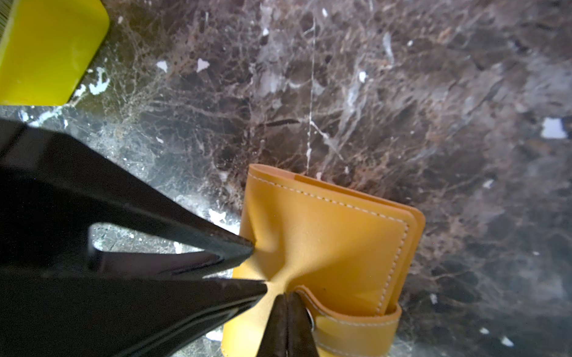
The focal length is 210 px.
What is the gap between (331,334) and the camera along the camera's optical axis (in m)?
0.08

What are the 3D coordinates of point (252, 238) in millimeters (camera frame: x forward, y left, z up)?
(98, 16, -27)

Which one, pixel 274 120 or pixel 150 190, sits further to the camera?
pixel 274 120

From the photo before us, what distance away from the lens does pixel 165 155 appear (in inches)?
5.10

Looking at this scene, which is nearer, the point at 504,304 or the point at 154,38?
the point at 504,304

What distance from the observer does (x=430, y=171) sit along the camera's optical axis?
84 mm

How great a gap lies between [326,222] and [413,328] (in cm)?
6.5

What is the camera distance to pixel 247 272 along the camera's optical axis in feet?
0.33

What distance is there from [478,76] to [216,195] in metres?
0.13

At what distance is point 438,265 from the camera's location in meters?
0.09

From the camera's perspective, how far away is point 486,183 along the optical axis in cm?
7.9

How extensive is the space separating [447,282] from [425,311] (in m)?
0.02

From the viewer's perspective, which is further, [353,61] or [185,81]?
[185,81]

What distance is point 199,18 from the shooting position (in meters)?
0.11

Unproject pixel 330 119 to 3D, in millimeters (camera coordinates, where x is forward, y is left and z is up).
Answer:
(95, -20, 25)

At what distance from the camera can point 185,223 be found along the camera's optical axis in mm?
72

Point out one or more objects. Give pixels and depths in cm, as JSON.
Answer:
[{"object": "yellow tray", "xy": [42, 50], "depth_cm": 11.5}]
